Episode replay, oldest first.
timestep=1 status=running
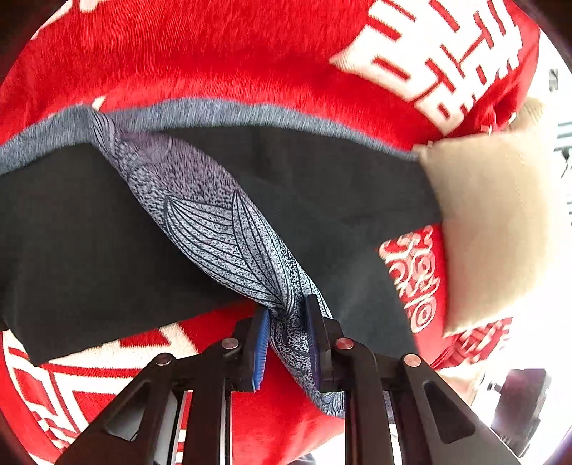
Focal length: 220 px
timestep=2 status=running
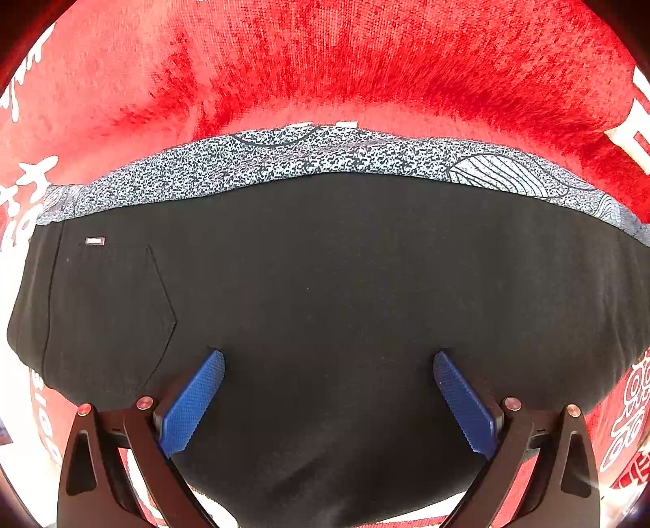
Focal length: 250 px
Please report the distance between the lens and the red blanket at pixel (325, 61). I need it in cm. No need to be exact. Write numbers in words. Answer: Thirteen centimetres.
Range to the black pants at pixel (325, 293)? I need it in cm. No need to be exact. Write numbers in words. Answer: Thirteen centimetres.
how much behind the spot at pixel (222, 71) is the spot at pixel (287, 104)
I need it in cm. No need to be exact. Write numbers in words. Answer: Four centimetres.
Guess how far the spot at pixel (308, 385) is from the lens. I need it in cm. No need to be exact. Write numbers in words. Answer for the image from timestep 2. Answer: Twelve centimetres.
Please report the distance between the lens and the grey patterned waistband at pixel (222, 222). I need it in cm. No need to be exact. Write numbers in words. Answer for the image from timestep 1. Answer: Eleven centimetres.
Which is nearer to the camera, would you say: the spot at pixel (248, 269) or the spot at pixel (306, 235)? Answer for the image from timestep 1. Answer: The spot at pixel (248, 269).
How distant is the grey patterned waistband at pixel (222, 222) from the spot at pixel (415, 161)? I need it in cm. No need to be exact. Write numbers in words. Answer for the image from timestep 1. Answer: Thirty-four centimetres.
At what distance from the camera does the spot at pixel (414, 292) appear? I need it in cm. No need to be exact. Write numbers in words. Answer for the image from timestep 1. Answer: Twenty-six centimetres.
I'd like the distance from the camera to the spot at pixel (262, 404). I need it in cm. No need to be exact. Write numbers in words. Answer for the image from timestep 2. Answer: Eleven centimetres.
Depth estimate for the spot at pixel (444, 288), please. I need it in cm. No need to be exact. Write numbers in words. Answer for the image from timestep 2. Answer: Thirteen centimetres.
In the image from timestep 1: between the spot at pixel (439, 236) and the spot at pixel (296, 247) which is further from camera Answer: The spot at pixel (439, 236).
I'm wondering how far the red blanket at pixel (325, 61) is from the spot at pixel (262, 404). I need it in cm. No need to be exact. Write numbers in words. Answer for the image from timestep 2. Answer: Twenty-two centimetres.
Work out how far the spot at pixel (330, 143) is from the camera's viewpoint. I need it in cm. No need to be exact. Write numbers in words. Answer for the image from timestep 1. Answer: Twenty-two centimetres.
